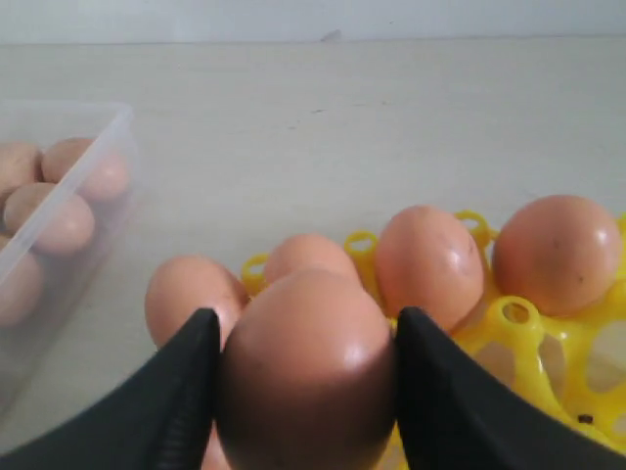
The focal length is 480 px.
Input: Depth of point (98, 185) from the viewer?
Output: 0.292m
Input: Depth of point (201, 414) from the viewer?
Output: 0.097m
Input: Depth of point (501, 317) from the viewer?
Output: 0.179m
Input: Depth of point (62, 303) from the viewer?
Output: 0.278m
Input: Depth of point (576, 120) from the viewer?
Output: 0.333m
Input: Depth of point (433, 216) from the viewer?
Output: 0.187m
